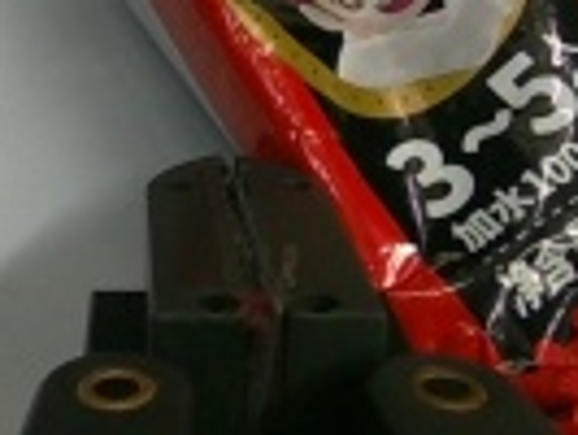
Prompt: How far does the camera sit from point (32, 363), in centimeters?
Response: 11.4 cm

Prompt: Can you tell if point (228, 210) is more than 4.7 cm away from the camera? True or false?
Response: true

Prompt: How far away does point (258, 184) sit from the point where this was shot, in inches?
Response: 3.6 in

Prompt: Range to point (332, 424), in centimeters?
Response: 7.8 cm

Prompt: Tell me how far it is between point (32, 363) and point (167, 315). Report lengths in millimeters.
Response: 47 mm

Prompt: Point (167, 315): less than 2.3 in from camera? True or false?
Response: false

